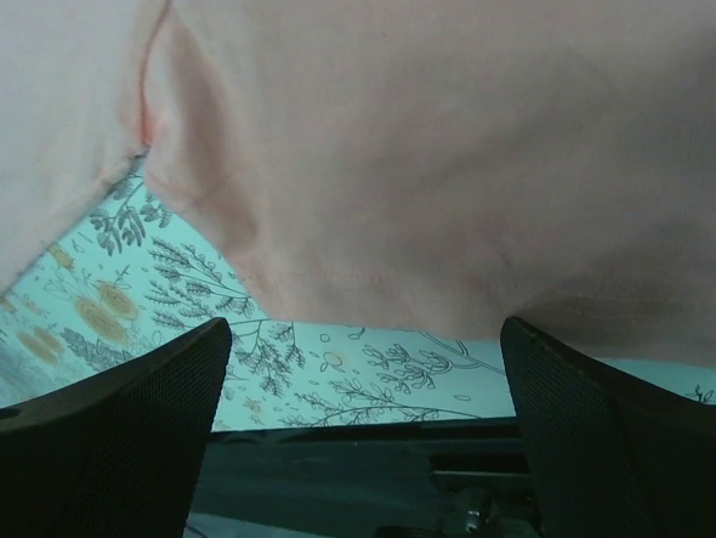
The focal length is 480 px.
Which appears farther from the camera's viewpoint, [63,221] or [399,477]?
[399,477]

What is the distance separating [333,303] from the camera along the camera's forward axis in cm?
17.8

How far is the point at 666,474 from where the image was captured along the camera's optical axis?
0.064 meters

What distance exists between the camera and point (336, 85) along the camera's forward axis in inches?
4.87

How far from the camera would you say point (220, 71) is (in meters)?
0.137

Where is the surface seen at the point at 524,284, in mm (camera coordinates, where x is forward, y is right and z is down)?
(139, 49, 5)

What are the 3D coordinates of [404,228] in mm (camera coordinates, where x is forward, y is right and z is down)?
(145, 14, -12)

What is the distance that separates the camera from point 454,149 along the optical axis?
121mm

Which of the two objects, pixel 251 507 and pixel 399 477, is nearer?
pixel 399 477

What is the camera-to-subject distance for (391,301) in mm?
167

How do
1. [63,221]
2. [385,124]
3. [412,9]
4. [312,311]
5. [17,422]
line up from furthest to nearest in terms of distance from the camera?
1. [63,221]
2. [312,311]
3. [385,124]
4. [412,9]
5. [17,422]

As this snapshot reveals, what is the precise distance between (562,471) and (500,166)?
72mm

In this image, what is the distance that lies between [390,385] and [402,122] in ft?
0.396

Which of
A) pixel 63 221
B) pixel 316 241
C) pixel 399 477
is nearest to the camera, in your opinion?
pixel 316 241

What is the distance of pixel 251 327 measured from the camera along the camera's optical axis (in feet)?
0.733

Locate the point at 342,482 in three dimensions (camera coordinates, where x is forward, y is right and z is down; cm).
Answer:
(30.0, -0.9, 13.4)

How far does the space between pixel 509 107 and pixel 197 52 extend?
0.292 feet

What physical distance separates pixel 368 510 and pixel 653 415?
0.278m

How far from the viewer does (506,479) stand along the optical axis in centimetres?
20.8

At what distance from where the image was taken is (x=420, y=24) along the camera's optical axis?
105 mm

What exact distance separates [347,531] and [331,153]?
31.8 centimetres

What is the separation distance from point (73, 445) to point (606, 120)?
0.116m

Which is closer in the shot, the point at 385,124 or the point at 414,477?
the point at 385,124
